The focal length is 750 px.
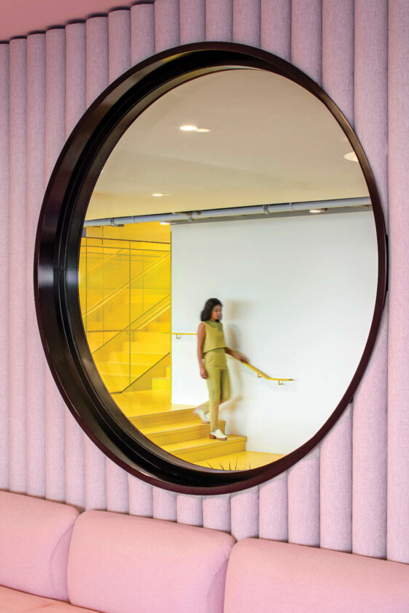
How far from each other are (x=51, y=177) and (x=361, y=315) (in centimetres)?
156

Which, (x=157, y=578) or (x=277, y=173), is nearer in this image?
(x=157, y=578)

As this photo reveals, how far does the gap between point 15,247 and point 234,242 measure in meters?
0.99

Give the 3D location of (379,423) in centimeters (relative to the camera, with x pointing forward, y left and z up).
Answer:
(225, -52, -35)

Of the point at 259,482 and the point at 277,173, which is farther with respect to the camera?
the point at 277,173

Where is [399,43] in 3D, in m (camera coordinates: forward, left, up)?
(2.19, -0.56, 0.76)

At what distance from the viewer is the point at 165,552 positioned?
2489 mm

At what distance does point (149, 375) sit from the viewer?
3627 millimetres

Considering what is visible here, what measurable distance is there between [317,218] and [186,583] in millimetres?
1654

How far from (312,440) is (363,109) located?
1033 mm

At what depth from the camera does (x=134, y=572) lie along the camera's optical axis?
254 cm

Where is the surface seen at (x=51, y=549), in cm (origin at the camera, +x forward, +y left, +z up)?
(279, 57, -90)

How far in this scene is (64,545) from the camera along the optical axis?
9.20ft

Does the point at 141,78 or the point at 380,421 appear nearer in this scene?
the point at 380,421

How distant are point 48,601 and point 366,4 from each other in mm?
2291

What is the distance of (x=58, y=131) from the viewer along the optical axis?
3.07 metres

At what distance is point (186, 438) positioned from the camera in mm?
3288

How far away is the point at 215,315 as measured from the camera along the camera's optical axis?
11.8 feet

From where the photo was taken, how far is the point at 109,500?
9.50ft

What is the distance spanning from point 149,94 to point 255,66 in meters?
0.54

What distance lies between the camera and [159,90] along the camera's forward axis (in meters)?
3.03
